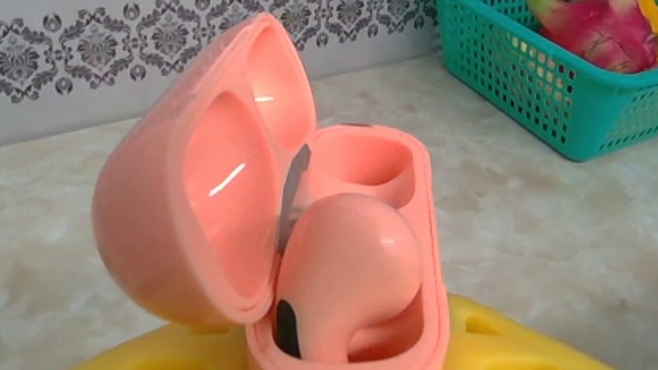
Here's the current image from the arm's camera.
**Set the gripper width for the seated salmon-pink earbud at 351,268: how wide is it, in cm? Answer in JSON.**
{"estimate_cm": 1.4}

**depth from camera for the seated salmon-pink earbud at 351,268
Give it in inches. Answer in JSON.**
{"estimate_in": 2.4}

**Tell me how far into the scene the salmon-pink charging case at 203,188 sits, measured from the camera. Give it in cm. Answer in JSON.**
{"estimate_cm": 6.5}

